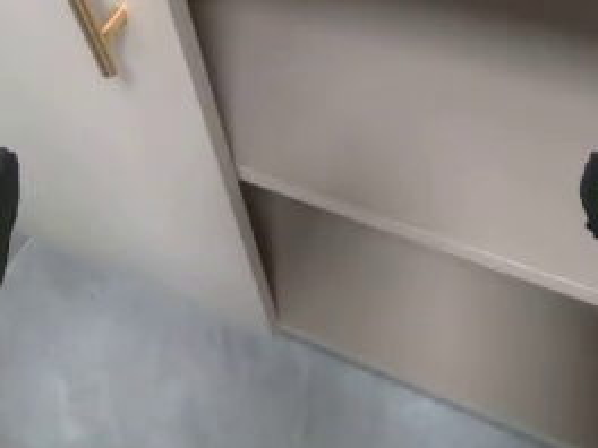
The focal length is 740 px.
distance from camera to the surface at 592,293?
It's roughly 50.1 cm from the lens.
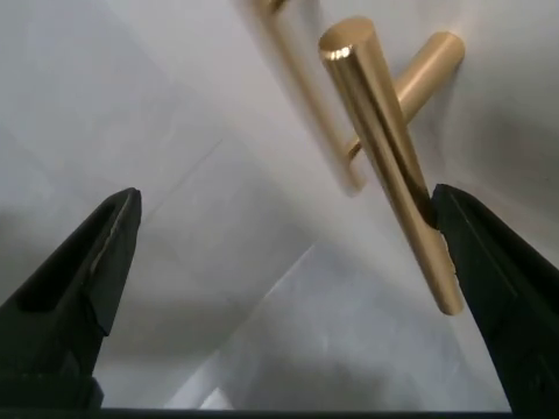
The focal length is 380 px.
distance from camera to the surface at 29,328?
It's roughly 6.7 cm from the lens.
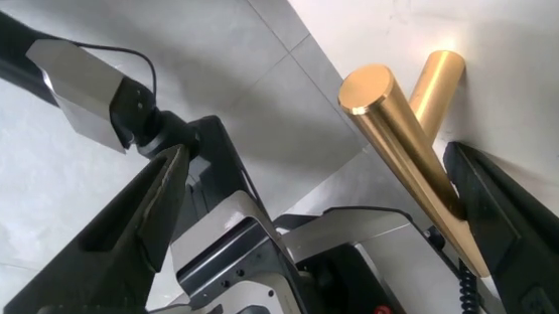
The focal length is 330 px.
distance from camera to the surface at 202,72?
It's roughly 64.3 cm from the lens.
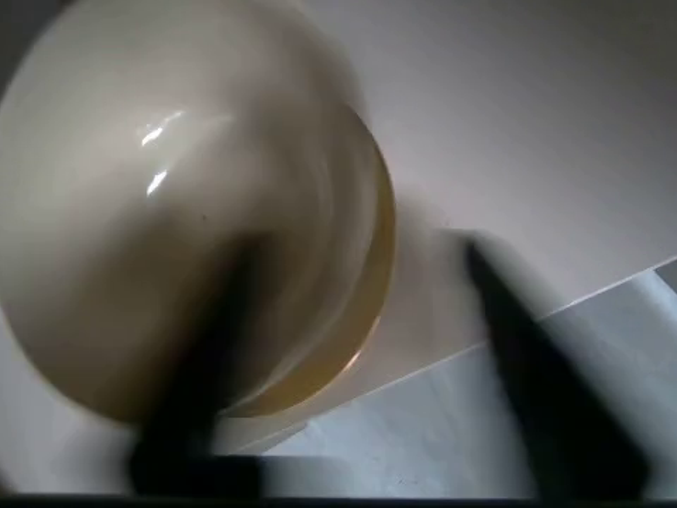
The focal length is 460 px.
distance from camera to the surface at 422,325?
It's roughly 19.0 cm from the lens.
